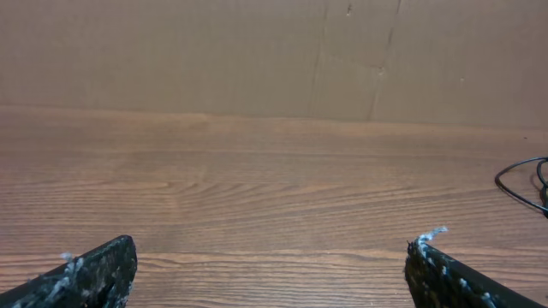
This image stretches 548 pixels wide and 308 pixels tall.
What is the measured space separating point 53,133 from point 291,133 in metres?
0.426

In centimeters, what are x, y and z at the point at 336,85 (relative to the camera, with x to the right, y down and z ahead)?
(13.5, -15.1, 60.6)

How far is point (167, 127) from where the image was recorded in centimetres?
53.5

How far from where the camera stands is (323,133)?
57.3 cm

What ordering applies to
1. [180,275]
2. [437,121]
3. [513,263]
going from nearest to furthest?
[180,275]
[513,263]
[437,121]

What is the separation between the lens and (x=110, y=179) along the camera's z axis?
382mm

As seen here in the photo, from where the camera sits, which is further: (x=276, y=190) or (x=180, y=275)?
(x=276, y=190)

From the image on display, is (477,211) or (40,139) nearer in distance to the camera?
(477,211)

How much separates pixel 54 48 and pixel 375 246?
2.111 ft

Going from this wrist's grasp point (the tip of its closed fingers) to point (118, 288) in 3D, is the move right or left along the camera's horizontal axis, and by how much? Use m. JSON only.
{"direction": "left", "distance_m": 0.047}

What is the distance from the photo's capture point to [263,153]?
47.9cm

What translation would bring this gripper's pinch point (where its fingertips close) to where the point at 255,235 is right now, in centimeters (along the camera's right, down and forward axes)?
(-2.1, 5.9, 22.3)

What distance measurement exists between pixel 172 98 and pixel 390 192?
18.09 inches

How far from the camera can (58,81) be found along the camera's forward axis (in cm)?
54.6

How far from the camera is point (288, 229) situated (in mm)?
331

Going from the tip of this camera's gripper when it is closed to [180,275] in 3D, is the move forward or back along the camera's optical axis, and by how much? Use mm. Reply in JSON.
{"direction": "forward", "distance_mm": 172}

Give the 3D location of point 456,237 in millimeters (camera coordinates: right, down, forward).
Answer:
(228, 103, 345)

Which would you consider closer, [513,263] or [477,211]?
[513,263]

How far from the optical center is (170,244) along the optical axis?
29.7 centimetres

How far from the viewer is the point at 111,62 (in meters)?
0.538

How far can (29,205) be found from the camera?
326 millimetres

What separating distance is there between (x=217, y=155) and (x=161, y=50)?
252 millimetres

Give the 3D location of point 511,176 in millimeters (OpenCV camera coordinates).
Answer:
(416, 38, 484)

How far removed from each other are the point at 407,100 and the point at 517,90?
10.62 inches

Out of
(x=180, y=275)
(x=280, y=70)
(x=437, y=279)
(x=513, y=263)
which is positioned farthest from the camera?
(x=280, y=70)

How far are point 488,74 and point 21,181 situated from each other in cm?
88.4

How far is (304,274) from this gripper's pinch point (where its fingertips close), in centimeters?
20.7
